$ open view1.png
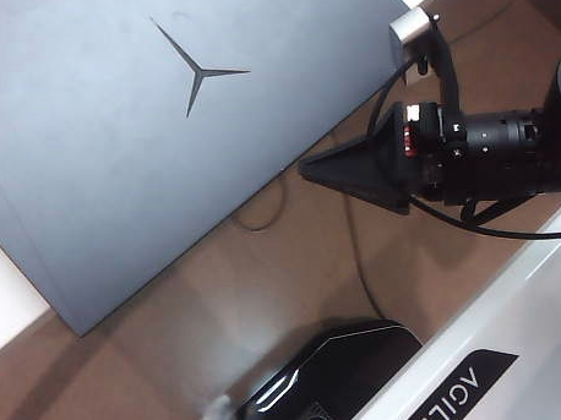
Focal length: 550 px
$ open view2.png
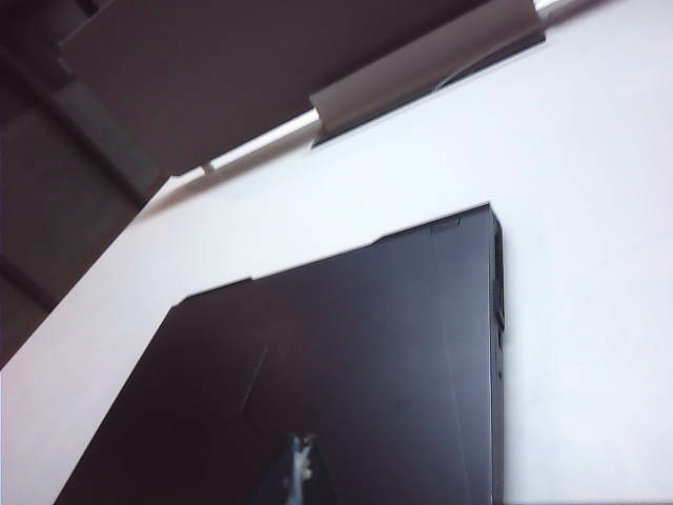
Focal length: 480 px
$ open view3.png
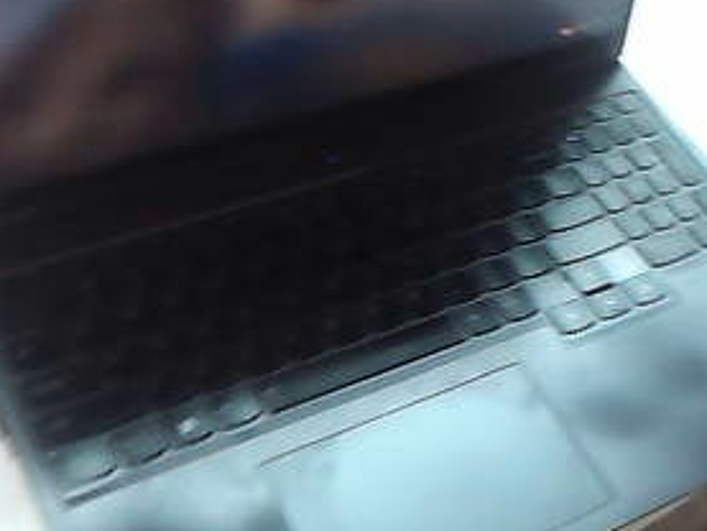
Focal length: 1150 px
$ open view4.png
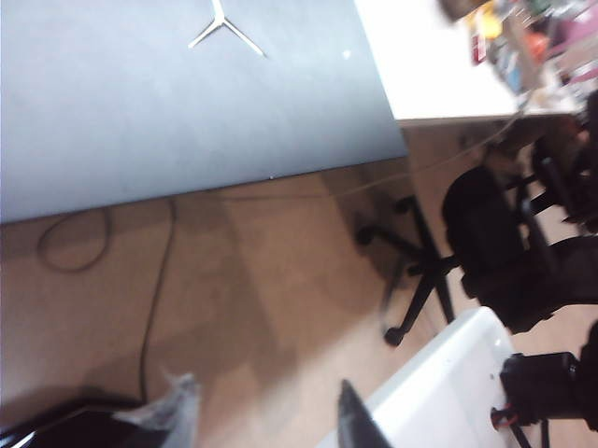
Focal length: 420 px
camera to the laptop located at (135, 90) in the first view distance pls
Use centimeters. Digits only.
40.5

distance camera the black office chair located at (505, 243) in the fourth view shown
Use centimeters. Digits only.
142.5

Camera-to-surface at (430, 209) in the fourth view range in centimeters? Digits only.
220.3

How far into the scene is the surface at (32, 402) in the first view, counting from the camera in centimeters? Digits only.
104.7

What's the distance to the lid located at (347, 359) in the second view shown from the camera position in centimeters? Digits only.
32.7

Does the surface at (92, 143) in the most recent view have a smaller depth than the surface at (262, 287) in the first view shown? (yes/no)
Yes

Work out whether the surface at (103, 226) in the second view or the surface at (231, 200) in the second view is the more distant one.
surface at (103, 226) in the second view

